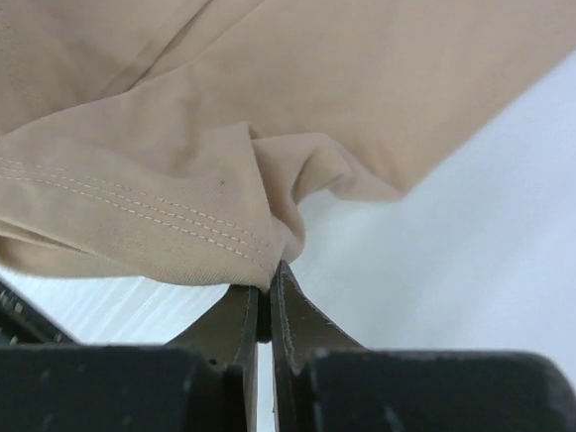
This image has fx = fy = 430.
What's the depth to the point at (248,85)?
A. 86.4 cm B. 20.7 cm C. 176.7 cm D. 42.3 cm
B

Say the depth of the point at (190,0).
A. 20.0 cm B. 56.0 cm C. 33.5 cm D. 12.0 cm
A

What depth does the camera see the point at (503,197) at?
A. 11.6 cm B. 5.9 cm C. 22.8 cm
C

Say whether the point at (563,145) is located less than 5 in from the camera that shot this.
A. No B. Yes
A

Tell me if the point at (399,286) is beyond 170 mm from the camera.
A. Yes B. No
A

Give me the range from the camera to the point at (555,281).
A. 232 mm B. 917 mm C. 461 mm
A

